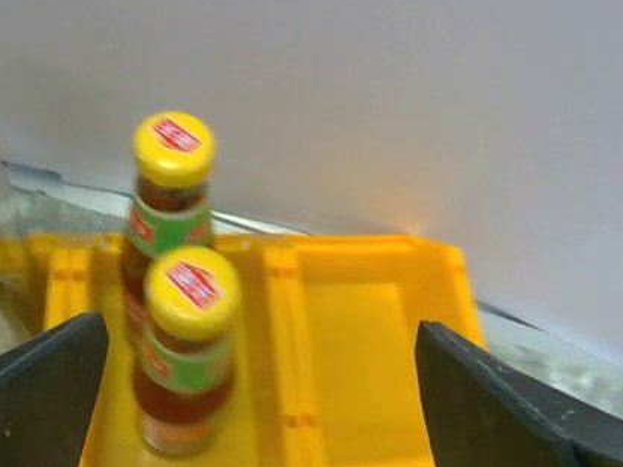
d(the spot at (237, 437), the spot at (60, 220)) (inches):
8
the spot at (60, 220) range from camera (inches):
16
larger camera distance the spot at (59, 315) or the spot at (9, 437):
spot at (59, 315)
lens-to-spot at (553, 229) distance (inches):
15
the spot at (18, 368) distance from viewpoint (inches):
4
the spot at (237, 437) depth estimate (inches):
14
the spot at (18, 368) distance from the spot at (515, 138) (inches):
11
